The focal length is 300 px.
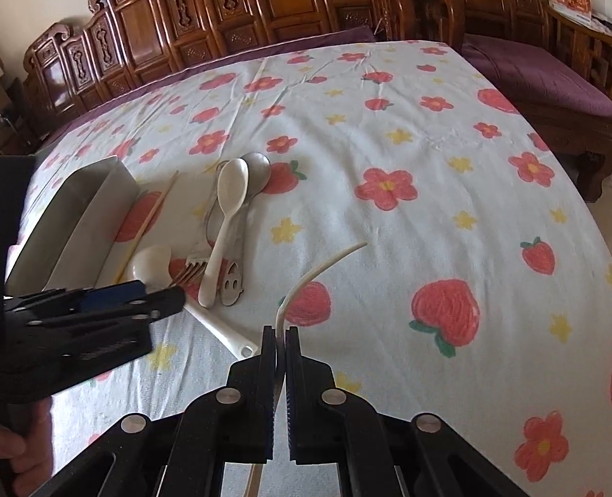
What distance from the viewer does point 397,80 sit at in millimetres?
391

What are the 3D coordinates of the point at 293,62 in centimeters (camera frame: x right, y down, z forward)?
(-1.8, -36.4, 51.3)

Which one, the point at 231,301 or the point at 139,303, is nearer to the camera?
the point at 139,303

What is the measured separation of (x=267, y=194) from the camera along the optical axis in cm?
28.2

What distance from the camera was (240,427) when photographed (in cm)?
6.8

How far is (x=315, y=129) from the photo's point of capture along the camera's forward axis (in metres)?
0.337

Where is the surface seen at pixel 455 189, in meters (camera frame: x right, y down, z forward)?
(0.134, -0.053, 0.244)

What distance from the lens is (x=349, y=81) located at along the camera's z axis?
1.343ft

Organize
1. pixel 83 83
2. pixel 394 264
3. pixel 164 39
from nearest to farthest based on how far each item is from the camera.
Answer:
pixel 394 264 < pixel 164 39 < pixel 83 83

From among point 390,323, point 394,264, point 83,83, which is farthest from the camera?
point 83,83

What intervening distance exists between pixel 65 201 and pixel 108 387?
28.3cm

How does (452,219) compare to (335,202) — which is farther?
(335,202)

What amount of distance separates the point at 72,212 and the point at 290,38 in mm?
1099

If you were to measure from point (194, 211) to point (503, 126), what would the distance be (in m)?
0.372

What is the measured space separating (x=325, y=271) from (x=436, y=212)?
0.346ft

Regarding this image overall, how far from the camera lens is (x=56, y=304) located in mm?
145

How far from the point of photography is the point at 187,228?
27.7 centimetres

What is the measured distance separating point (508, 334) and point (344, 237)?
0.142m

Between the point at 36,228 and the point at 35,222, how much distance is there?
0.660ft

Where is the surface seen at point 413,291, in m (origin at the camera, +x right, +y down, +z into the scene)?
(0.073, 0.028, 0.196)

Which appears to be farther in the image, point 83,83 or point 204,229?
point 83,83

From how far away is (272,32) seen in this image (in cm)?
100.9

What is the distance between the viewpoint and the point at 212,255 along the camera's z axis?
23.8 cm
